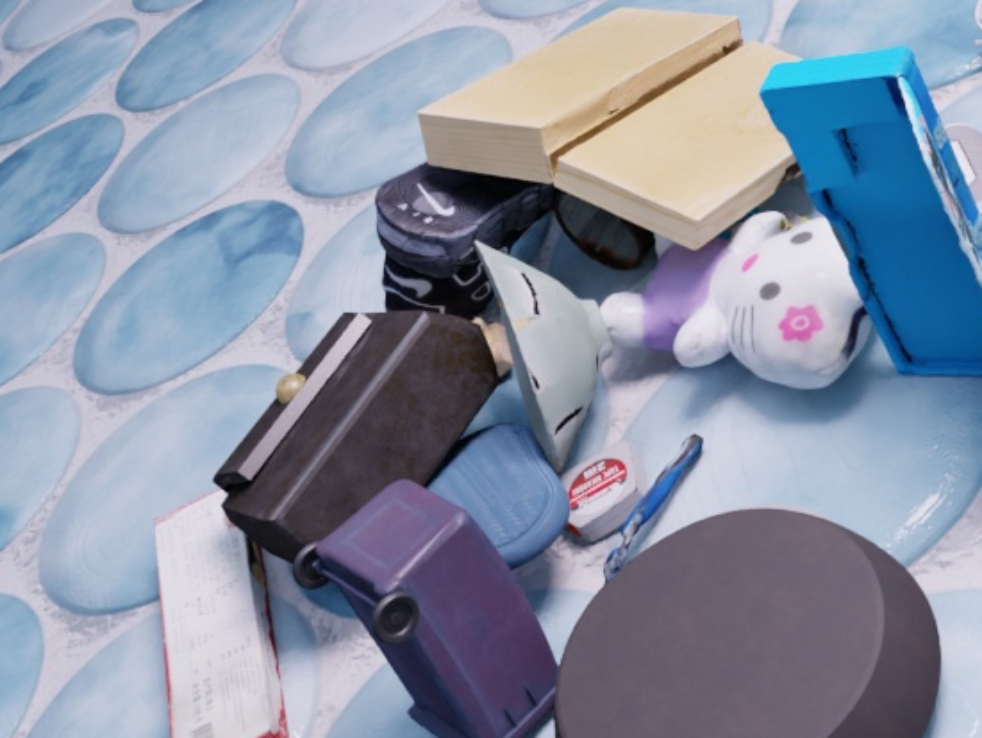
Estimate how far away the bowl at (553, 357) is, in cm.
113.8
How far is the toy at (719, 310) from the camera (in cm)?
112.4
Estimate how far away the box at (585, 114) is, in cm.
122.0
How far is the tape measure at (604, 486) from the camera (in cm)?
110.5
